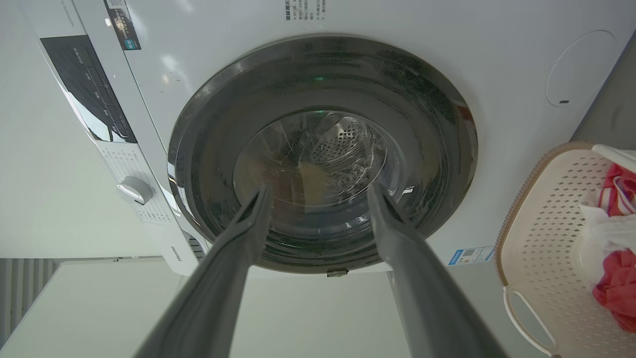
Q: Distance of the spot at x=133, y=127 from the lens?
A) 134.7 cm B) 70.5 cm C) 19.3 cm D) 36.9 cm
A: D)
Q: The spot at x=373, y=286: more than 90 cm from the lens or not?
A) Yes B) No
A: A)
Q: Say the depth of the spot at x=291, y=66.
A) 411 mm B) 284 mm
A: B)
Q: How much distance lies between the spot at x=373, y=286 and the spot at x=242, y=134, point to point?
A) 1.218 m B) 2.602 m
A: A)
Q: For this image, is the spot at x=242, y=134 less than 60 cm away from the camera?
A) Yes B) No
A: A)
